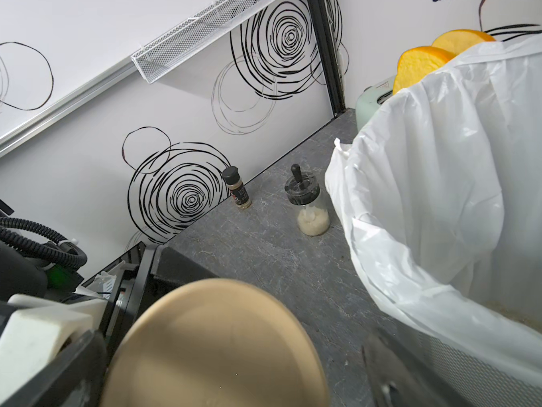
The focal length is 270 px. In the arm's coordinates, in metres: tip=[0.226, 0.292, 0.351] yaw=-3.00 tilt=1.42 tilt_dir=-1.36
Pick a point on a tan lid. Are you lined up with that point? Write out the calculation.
Tan lid: pixel (216, 360)
Going straight down, the gripper lands at: (237, 342)
Gap right in the image ~ -0.009 m
Gap up in the image ~ -0.004 m
Image right, in the arm's axes = (cos(yaw), sin(yaw)) = (cos(-3.00), sin(-3.00)) = (-0.990, -0.141)
Image up, in the arm's axes = (-sin(yaw), cos(yaw)) = (0.141, -0.990)
Move = gap right * image right + gap up * image up = -0.009 * (-0.990, -0.141) + (-0.004) * (0.141, -0.990) = (0.008, 0.005) m
Target = tip + move = (0.226, 0.292) + (0.008, 0.005) = (0.234, 0.297) m
Distance to move = sqrt(0.008**2 + 0.005**2) = 0.009 m
Lined up (within 0.02 m)? 0.009 < 0.02, so yes
